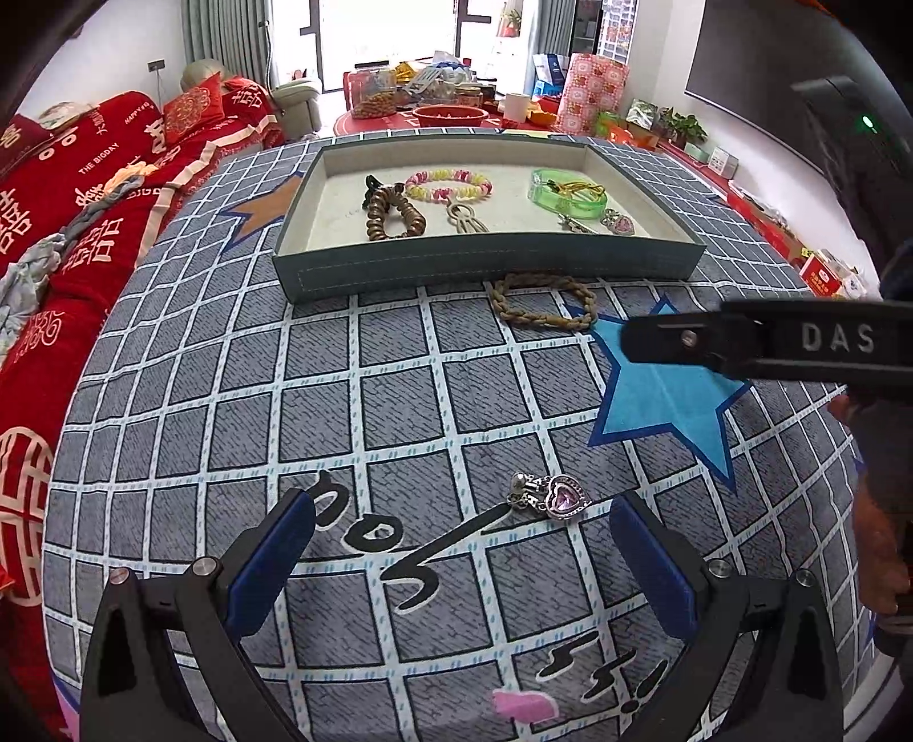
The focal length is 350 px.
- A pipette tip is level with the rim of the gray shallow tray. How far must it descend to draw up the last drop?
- Around 30mm
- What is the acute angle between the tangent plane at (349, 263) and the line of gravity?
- Around 2°
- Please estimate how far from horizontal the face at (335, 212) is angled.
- Around 3°
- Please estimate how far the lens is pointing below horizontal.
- Around 54°
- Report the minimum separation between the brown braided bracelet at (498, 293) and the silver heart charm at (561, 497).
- Around 81mm
